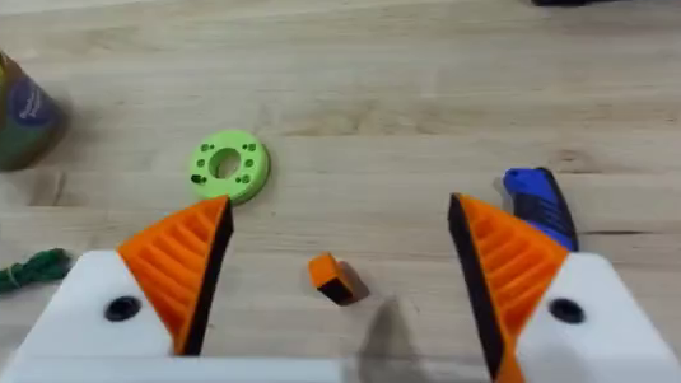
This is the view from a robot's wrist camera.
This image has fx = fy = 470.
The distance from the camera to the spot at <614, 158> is 44.9 cm.
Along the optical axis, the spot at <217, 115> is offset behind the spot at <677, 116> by 11.0 cm.
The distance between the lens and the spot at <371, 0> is 58.3 cm.
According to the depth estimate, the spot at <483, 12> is 54.2 cm from the camera.
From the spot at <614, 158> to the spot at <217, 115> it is 43.1 cm.
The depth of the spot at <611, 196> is 43.6 cm.
